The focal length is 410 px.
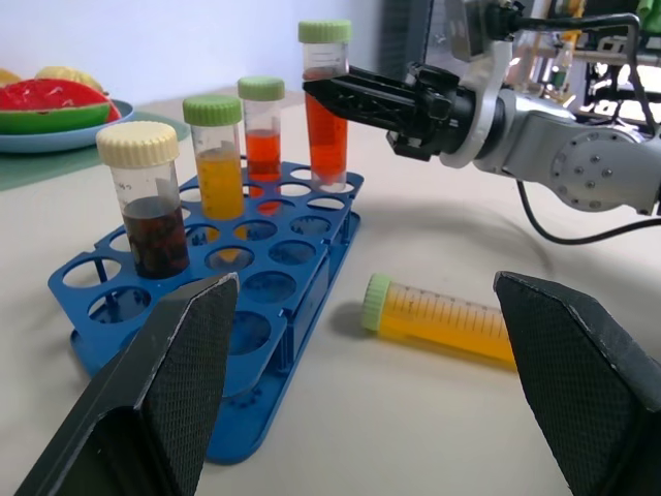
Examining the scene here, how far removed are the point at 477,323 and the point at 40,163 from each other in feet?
1.647

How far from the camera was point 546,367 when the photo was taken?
7.9 cm

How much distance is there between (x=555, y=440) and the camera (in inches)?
3.00

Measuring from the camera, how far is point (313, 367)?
22.6 centimetres

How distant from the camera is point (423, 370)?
0.225 m

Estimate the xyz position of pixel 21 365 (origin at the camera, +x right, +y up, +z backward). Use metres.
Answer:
(-0.169, -0.064, -0.218)

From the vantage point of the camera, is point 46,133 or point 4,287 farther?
point 46,133

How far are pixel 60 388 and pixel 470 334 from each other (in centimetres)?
22.3

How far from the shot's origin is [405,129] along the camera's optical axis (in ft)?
0.932

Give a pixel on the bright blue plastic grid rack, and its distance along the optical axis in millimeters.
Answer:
(253, 301), 210 millimeters

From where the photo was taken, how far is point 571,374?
7.2cm

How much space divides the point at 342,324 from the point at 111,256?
143mm

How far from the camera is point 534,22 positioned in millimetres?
255

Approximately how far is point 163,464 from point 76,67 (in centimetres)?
74.2

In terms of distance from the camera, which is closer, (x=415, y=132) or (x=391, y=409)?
(x=391, y=409)

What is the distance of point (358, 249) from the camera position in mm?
333

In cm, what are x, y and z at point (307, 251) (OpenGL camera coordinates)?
(-1.4, -0.2, -25.2)

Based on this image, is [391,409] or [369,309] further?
[369,309]
